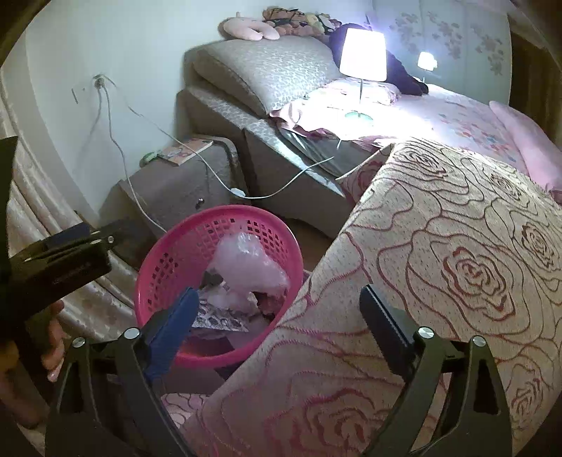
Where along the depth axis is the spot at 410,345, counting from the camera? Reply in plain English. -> 63 millimetres, roughly.
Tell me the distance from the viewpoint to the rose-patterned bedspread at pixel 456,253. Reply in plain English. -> About 124 millimetres.
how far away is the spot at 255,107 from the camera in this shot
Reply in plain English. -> It's roughly 782 millimetres from the lens.
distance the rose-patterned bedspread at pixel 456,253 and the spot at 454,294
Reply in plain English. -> About 36 millimetres, straight-line.
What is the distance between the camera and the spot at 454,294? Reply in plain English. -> Somewhere near 106 millimetres.
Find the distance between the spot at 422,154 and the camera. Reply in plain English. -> Estimated at 210 millimetres.
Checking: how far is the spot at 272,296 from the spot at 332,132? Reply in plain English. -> Close to 610 millimetres.
